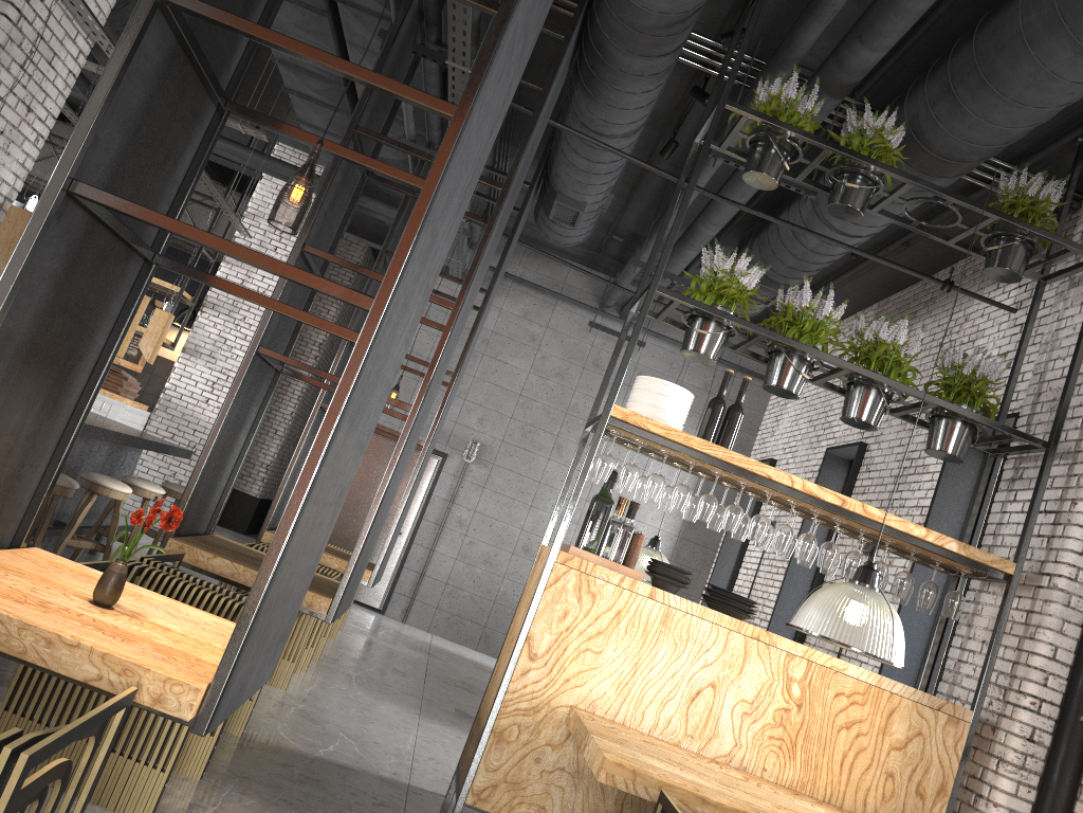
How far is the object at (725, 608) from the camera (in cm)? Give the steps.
Edges: (701, 602), (755, 612)
True size ≈ 29.5 cm
Size in the image = √((755 − 701)² + (612 − 602)²) = 55 px
Focal length ≈ 940 px
Distance = focal length × true size ÷ size in the image = 940 × 29.5 ÷ 55 = 504.2 cm
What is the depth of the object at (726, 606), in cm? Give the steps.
Edges: (701, 599), (756, 608)
True size ≈ 29.4 cm
Size in the image = √((756 − 701)² + (608 − 599)²) = 56 px
Distance = focal length × true size ÷ size in the image = 940 × 29.4 ÷ 56 = 493.5 cm
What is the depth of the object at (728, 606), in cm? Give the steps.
Edges: (703, 593), (754, 613)
True size ≈ 29.3 cm
Size in the image = √((754 − 703)² + (613 − 593)²) = 55 px
Distance = focal length × true size ÷ size in the image = 940 × 29.3 ÷ 55 = 500.8 cm
